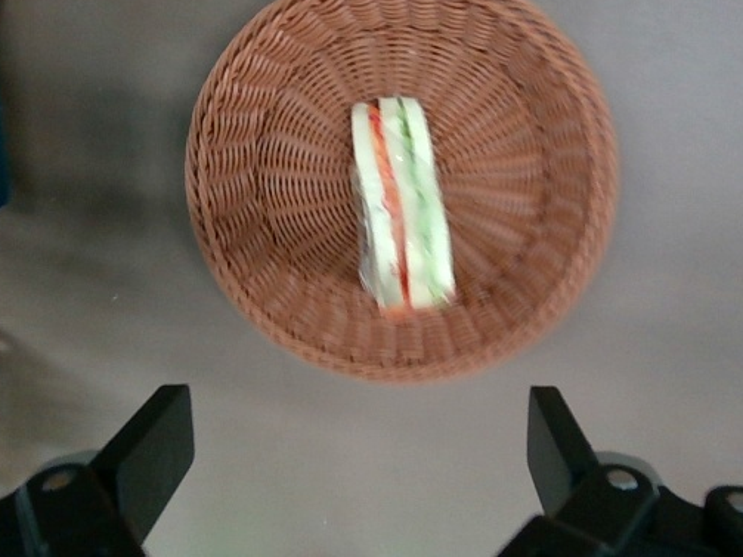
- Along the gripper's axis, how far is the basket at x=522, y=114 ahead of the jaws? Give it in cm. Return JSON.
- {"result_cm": 27.2}
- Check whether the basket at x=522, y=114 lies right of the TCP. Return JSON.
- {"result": true}
